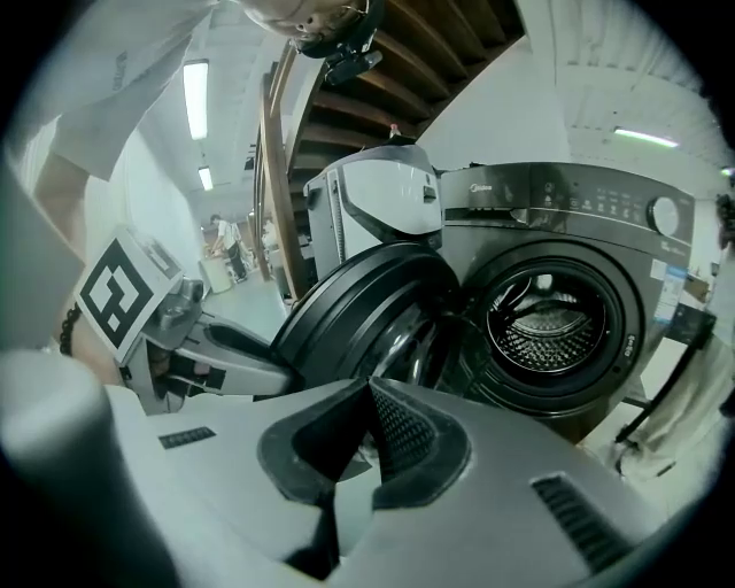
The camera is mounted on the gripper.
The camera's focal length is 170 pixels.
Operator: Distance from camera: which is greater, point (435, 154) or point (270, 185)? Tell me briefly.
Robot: Point (435, 154) lies farther out.
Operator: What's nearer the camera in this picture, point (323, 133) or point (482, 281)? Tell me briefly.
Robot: Point (482, 281).
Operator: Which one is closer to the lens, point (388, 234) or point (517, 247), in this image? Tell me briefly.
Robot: Closer: point (517, 247)
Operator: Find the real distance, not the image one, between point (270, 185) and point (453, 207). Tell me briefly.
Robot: Estimated: 140.0cm.
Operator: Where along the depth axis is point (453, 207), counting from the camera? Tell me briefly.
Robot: The depth is 37.1cm.
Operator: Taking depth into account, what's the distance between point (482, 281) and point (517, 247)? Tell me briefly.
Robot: I'd say 11.3cm.
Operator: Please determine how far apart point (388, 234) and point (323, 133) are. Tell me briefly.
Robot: It comes to 113.3cm.
